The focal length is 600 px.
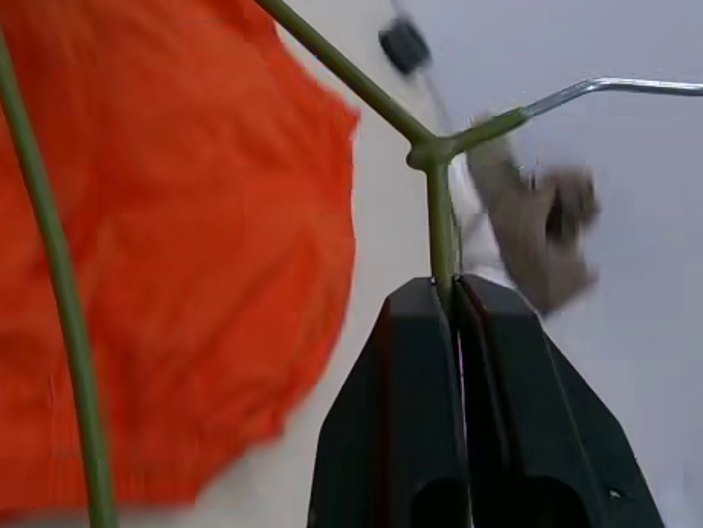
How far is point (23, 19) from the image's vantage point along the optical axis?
0.795 ft

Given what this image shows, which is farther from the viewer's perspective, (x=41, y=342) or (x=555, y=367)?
(x=41, y=342)

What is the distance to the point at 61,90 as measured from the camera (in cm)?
24.5

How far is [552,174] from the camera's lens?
21.59 inches

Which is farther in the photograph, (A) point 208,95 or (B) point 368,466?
(A) point 208,95

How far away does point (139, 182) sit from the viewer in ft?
0.842

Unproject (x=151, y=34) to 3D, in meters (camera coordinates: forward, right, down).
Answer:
(0.304, -0.101, -0.116)

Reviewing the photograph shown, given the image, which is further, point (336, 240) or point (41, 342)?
point (336, 240)

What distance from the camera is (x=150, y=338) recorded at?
224 mm

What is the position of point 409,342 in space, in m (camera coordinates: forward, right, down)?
(0.074, 0.007, 0.010)

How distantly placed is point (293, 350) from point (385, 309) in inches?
8.26

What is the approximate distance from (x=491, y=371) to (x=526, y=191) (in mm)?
500

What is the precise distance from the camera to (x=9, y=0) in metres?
0.240

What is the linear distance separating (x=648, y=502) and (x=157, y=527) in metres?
0.194

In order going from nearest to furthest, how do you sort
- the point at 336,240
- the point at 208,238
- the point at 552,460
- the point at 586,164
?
1. the point at 552,460
2. the point at 208,238
3. the point at 336,240
4. the point at 586,164

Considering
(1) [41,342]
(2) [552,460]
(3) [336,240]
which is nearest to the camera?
(2) [552,460]

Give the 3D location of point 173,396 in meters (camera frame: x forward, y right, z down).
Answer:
(0.222, -0.063, 0.047)

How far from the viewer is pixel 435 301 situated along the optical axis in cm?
8.5

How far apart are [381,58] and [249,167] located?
378 millimetres

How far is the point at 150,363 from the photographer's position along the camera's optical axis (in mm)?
220

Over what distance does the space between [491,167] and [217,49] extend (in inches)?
12.31

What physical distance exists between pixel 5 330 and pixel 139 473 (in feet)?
0.203

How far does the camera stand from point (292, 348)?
288 millimetres
